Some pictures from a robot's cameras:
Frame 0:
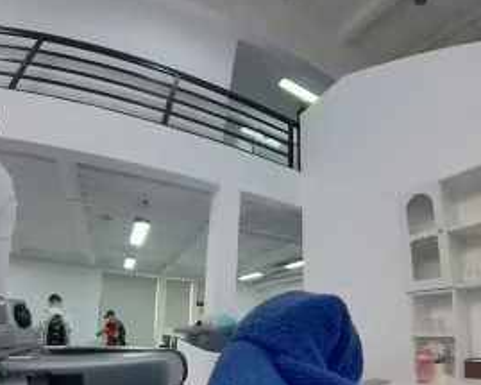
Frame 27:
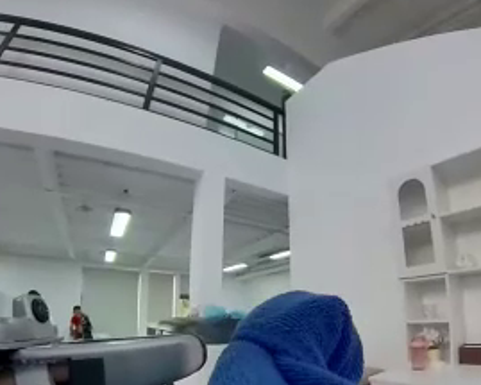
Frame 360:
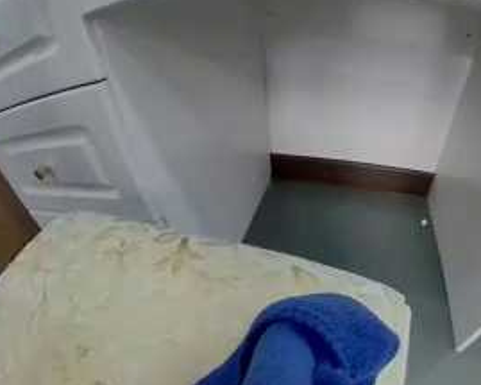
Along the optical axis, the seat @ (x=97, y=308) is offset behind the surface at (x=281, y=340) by 8 centimeters.
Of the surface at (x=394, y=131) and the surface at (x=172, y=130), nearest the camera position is the surface at (x=172, y=130).
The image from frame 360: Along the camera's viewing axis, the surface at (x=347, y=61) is 71 centimeters out.
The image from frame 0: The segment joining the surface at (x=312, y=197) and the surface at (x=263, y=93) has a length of 249 centimeters.
